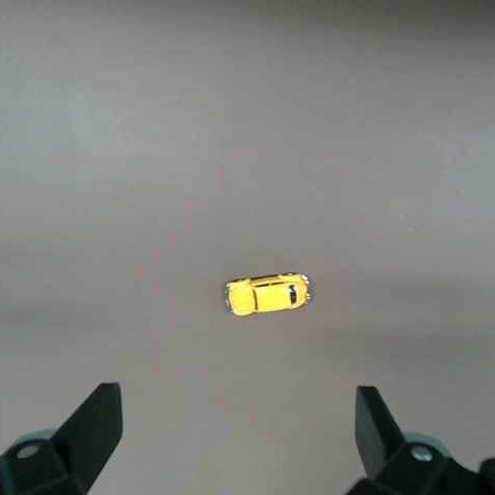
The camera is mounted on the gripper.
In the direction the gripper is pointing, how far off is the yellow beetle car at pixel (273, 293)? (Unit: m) 0.345 meters from the fingertips.
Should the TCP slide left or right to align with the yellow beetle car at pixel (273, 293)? Looks like right.
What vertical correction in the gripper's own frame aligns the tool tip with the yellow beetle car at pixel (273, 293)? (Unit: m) Shift 0.037 meters down.
